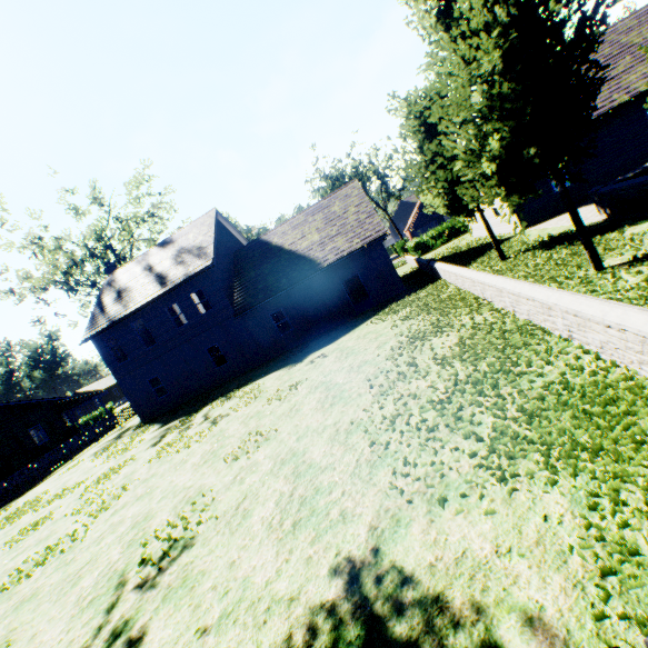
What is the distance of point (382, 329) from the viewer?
14.0 metres

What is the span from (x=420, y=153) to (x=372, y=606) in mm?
14232

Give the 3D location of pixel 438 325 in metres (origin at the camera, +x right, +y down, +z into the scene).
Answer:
(3.45, 0.02, 10.70)

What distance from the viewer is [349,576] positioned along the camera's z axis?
12.4ft

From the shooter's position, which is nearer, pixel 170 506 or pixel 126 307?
pixel 170 506

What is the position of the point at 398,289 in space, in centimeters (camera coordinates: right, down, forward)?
(433, -204, 2063)

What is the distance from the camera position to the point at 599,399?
4.21 m

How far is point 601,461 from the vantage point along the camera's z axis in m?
3.43

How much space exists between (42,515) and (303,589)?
15477 mm

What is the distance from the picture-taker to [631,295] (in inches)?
243

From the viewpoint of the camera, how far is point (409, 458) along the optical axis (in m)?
5.16

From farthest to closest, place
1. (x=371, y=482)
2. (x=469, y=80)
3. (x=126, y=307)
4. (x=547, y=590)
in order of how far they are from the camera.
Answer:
1. (x=126, y=307)
2. (x=469, y=80)
3. (x=371, y=482)
4. (x=547, y=590)

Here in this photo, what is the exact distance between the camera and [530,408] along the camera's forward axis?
4751 mm

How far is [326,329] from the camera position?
21.8 m

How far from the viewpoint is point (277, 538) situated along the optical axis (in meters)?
5.01

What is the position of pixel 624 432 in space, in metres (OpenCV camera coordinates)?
(3.09, 1.11, 3.67)

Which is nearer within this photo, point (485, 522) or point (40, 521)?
point (485, 522)

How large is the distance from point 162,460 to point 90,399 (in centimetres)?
2951

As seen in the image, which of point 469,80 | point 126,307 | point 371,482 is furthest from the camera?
point 126,307

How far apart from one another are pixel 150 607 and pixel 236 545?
1322mm

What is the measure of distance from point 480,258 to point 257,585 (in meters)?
16.6

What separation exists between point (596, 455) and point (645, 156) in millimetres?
21507
